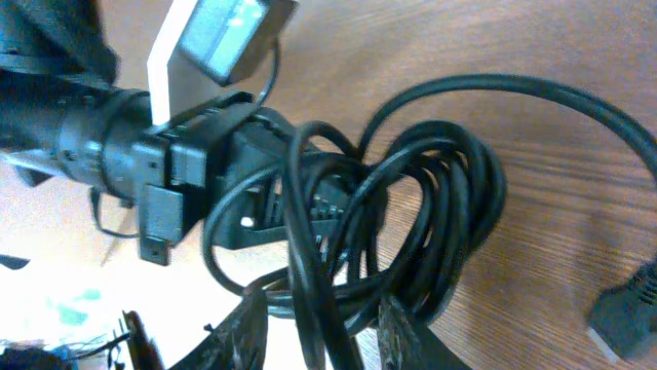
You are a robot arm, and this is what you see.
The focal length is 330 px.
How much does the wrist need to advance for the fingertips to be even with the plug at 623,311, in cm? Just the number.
3.8
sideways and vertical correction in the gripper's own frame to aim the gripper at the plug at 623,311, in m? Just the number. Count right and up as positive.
[+0.131, -0.040]
